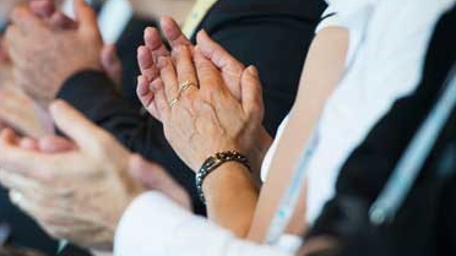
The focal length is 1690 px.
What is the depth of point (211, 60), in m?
1.93
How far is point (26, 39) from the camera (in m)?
2.25
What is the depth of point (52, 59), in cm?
220.4
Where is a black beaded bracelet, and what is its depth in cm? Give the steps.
Location: (215, 164)
Edges: (196, 183), (240, 153)
Apparent size = √((240 - 196)² + (183 - 153)²) = 53 px
Actual size ≈ 5.8 cm
Distance = focal length × actual size / apparent size = 1690 × 5.8 / 53 = 184.9 cm
